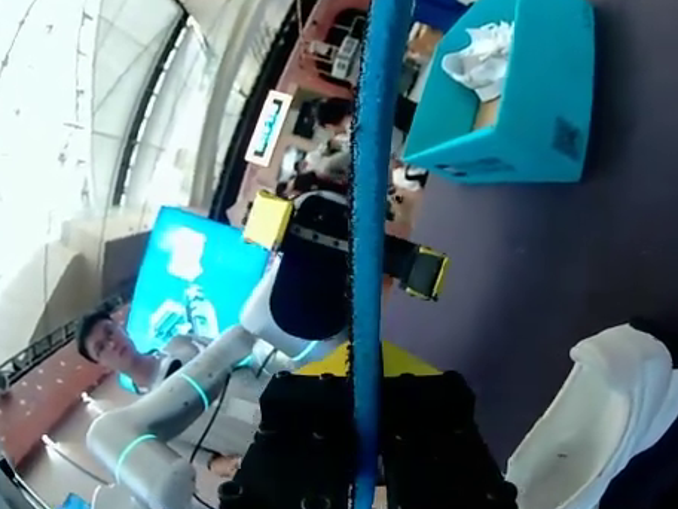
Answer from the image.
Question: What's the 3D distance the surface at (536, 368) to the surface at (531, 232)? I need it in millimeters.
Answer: 183 mm.

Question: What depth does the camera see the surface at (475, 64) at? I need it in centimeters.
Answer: 43.8 cm.

